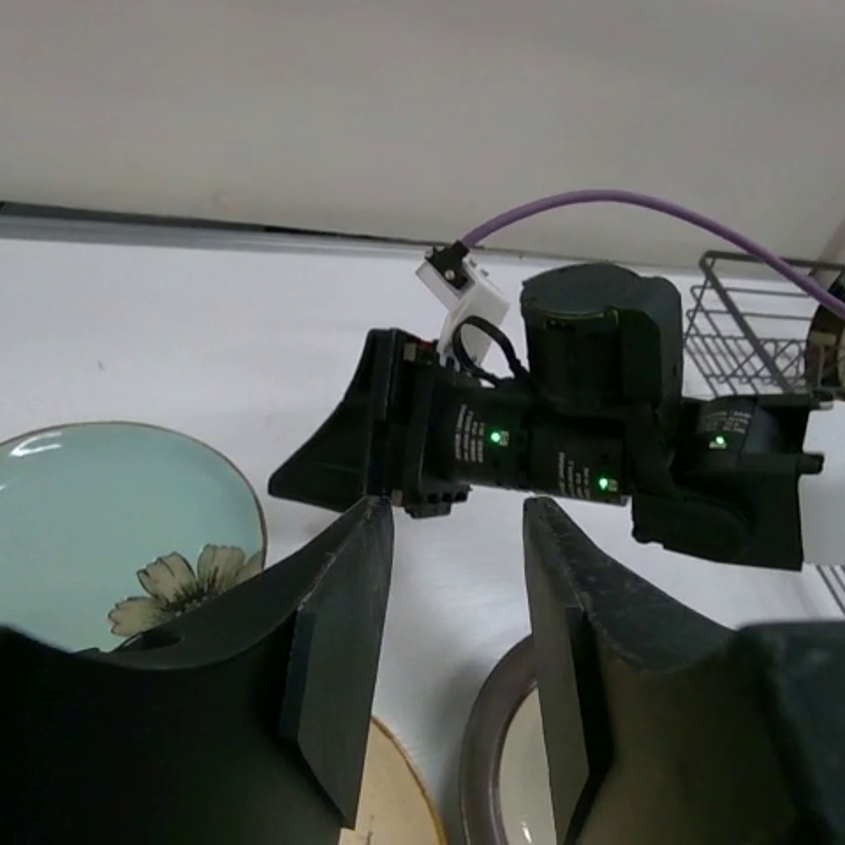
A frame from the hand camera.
In the photo, the teal plate seen at (x=80, y=536) is found to the left of the gripper.
The teal plate seen at (x=80, y=536) lies ahead of the gripper tips, along the gripper axis, by 13.3cm.
